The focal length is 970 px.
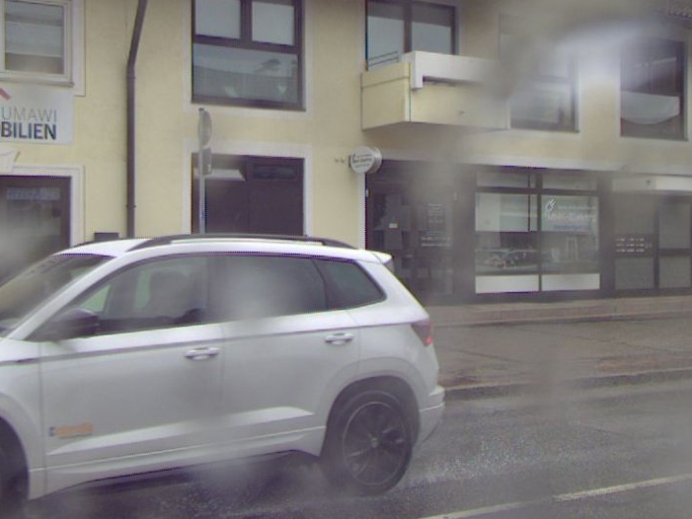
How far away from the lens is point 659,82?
23.6m

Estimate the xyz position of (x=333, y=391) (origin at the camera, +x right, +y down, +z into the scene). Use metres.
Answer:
(-0.09, 0.78, 6.02)

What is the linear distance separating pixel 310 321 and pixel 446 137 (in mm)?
13341

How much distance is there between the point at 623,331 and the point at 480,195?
4.86m

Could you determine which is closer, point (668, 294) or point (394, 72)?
point (394, 72)

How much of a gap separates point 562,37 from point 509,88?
1.81m

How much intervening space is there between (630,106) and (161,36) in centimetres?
1322

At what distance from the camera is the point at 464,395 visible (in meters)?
6.59

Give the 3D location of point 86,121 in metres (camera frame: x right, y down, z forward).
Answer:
(-4.03, -2.05, 14.70)

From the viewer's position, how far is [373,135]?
17.9m

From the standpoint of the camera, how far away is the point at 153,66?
603 inches

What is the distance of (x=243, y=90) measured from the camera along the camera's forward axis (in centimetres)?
1638

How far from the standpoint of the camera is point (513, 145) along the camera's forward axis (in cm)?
1991

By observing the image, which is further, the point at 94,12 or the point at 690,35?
the point at 690,35

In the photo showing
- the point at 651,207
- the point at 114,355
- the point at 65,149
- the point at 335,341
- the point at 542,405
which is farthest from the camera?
the point at 651,207

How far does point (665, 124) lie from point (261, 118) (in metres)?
11.0

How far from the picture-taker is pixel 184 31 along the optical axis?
15658mm

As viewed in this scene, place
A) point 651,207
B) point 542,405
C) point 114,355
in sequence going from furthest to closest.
point 651,207
point 542,405
point 114,355

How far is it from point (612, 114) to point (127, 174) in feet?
37.2

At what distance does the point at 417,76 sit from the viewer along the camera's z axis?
16.8 metres

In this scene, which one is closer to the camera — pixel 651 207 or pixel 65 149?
pixel 65 149

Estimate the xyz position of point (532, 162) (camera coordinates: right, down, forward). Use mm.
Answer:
(3750, -1912, 20190)

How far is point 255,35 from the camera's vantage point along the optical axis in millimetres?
16681
